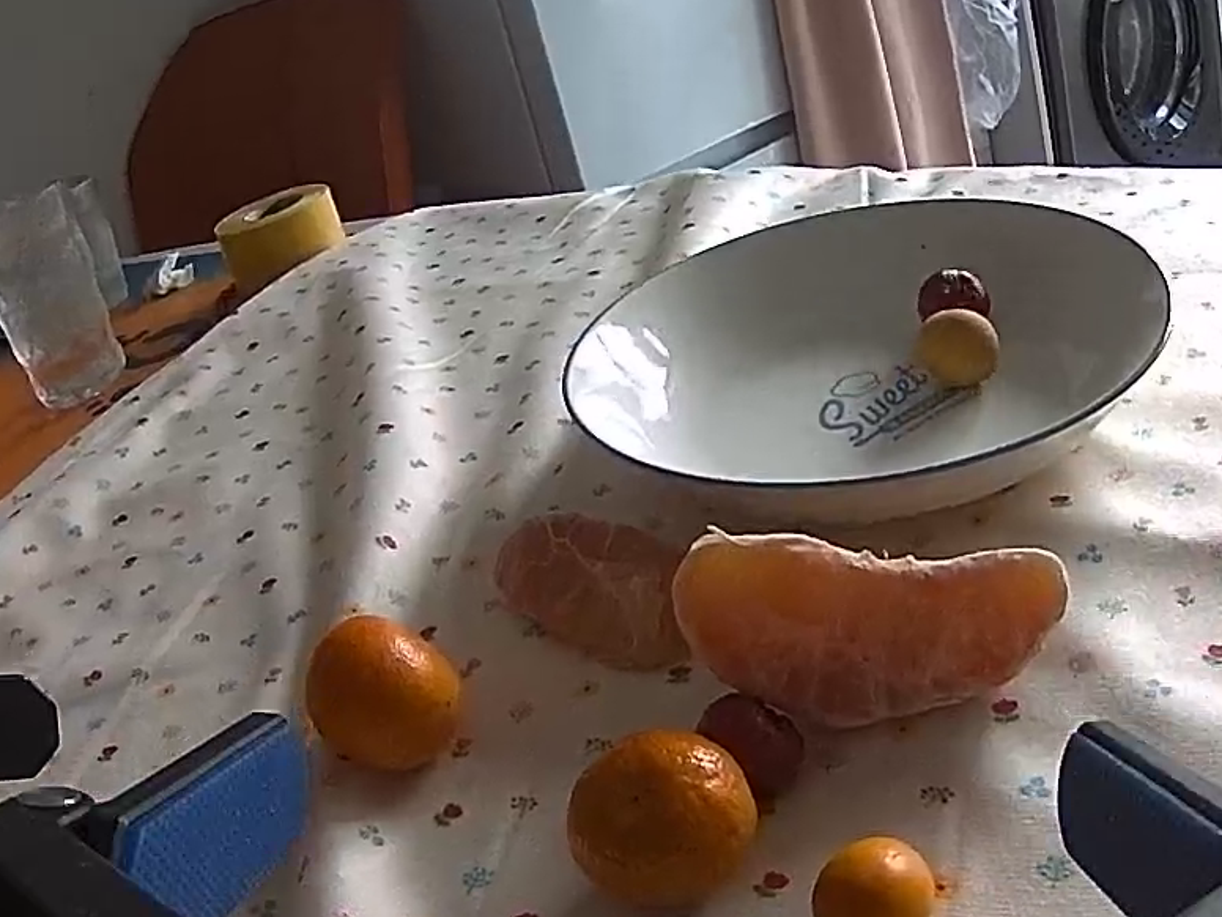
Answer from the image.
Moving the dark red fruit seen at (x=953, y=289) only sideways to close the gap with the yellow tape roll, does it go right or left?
Left.

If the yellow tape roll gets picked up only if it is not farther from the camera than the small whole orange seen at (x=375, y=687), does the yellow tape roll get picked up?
No.

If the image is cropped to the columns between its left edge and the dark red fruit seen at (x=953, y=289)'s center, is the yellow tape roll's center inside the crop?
Yes.

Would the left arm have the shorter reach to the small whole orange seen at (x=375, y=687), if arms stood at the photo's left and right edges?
Yes.

